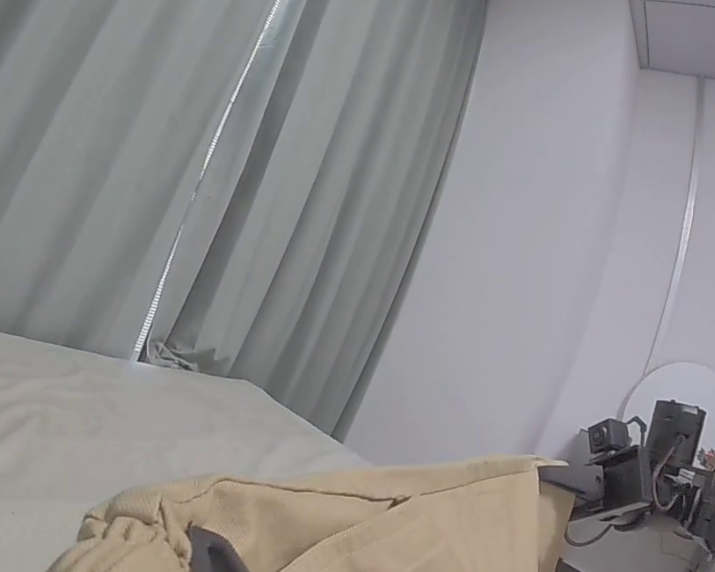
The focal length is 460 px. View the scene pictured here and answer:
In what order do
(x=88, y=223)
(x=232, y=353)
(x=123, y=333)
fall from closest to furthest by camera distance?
(x=88, y=223), (x=123, y=333), (x=232, y=353)

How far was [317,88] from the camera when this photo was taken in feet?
5.14

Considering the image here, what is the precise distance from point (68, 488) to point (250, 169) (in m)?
1.19

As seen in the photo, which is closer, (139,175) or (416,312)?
(139,175)

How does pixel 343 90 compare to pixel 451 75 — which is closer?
pixel 343 90

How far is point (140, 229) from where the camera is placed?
1.18 meters

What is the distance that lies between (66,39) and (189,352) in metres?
1.02

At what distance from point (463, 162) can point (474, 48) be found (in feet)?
2.23

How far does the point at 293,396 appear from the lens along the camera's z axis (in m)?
1.97

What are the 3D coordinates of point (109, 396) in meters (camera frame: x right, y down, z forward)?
(-0.521, 0.246, 0.870)

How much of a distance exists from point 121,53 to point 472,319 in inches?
75.85

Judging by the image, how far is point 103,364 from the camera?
106.6 cm

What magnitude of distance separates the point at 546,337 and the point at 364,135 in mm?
1258

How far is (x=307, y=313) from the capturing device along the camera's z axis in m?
1.93

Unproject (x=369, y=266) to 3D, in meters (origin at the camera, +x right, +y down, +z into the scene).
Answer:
(0.057, -0.088, 2.126)

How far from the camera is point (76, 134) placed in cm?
94.7

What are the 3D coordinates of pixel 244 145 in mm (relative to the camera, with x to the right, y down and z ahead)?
(-334, -448, 1396)

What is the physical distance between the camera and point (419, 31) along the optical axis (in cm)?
204.2

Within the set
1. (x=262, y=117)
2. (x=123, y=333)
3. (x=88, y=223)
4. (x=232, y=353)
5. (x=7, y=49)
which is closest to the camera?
(x=7, y=49)

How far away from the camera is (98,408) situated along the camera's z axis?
78.1cm

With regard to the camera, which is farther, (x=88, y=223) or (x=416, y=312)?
(x=416, y=312)

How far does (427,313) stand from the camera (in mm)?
2408

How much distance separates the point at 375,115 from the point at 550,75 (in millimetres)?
1174
